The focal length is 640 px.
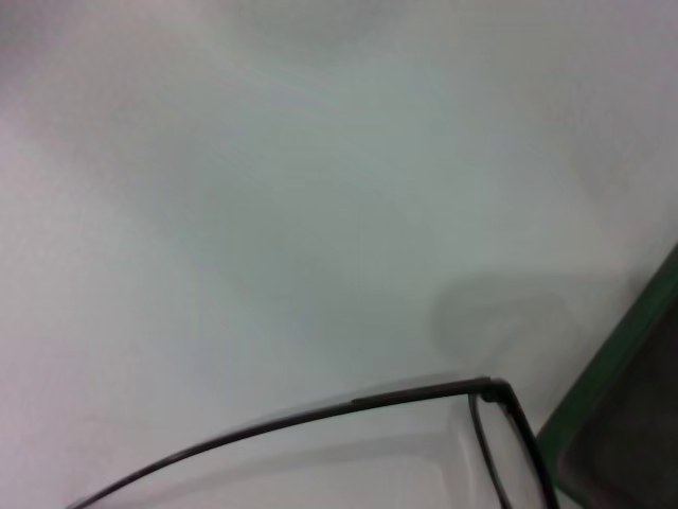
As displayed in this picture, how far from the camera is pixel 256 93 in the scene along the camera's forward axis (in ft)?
0.72

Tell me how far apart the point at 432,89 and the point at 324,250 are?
0.07 meters

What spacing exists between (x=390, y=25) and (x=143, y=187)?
10.2 cm

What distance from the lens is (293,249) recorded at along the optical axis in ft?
0.73

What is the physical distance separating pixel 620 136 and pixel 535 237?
2.01 inches

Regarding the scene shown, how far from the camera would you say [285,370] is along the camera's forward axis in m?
0.23

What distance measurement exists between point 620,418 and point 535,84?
122 mm

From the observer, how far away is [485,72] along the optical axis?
9.19 inches

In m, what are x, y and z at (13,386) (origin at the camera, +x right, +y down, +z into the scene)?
(-0.109, 0.043, 0.212)

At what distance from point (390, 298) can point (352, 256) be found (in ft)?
0.07

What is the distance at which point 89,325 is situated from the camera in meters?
0.21

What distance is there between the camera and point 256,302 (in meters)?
0.22

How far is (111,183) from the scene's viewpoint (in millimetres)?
214

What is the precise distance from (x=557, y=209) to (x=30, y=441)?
0.659 feet

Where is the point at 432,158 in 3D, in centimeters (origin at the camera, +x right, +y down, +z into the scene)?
(3.1, -3.5, 23.1)

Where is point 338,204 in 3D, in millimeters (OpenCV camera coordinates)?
(-3, -18, 226)

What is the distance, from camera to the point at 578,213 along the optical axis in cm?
24.2

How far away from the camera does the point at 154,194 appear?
21.6 cm
